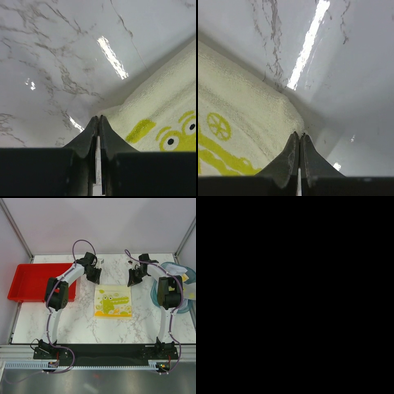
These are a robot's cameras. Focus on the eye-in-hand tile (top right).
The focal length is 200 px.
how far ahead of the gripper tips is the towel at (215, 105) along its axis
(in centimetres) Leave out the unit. 5.0
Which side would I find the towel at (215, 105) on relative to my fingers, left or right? left
